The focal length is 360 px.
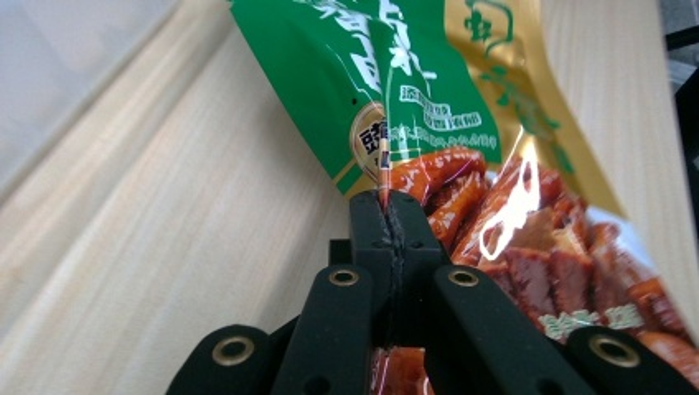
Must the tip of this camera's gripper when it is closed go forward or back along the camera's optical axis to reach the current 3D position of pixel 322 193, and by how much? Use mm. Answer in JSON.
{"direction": "forward", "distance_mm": 27}

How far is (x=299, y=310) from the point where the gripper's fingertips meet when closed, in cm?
4.1

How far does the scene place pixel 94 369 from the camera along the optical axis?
0.11 metres

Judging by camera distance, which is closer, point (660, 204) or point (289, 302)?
point (289, 302)

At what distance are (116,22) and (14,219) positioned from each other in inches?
3.83

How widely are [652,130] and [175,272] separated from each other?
221 millimetres

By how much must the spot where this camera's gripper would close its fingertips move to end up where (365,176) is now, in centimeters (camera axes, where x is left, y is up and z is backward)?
(0.5, 1.4, 0.4)

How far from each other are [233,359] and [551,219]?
121 millimetres

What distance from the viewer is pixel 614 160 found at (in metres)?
0.16

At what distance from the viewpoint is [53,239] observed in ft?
0.40

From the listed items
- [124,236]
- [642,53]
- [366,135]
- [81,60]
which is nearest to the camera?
[366,135]

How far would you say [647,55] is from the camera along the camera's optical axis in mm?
198

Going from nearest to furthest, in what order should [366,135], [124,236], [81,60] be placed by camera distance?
[366,135], [124,236], [81,60]

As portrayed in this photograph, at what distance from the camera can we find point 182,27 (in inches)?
6.74

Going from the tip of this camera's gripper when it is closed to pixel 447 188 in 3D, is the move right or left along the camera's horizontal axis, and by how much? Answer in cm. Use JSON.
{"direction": "right", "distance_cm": 2.2}

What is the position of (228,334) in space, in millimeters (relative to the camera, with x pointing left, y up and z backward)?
(20, -23, -59)

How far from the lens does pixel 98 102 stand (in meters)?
0.15

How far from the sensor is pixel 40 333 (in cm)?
10.9

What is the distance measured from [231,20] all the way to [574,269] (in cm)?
18.5

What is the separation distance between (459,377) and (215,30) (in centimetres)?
17.9

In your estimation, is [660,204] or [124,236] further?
[660,204]

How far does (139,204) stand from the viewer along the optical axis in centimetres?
13.1

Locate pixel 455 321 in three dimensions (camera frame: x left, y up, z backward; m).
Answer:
(-0.018, -0.021, -0.061)

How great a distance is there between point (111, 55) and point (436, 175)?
144 millimetres

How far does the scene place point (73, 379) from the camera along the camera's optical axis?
0.10 m

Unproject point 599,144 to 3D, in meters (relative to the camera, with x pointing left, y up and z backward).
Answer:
(-0.117, 0.025, -0.166)

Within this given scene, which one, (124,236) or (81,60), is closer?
(124,236)
